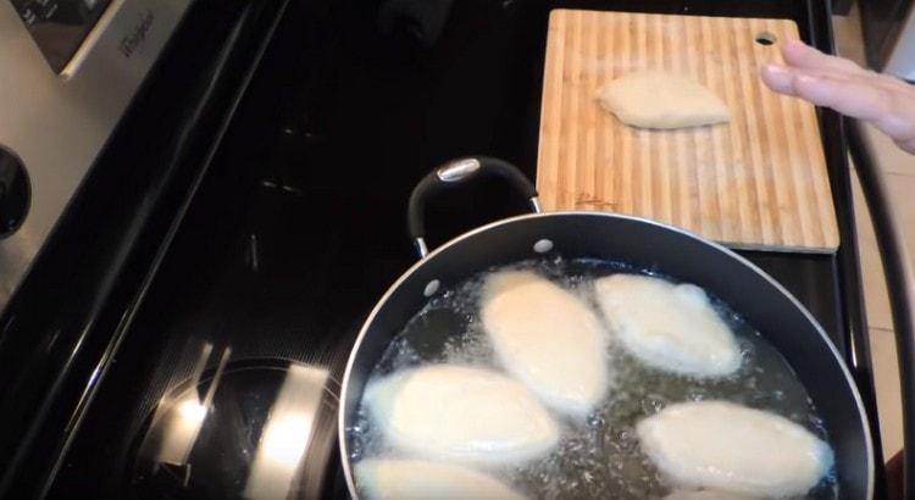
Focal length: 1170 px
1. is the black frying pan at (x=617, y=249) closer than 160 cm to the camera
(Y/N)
Y
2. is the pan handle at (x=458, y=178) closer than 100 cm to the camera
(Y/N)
Y
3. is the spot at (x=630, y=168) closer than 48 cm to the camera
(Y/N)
N
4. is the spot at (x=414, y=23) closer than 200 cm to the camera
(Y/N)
Y
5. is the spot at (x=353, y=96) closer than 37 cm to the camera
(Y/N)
N
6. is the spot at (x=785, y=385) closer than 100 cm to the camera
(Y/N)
Y
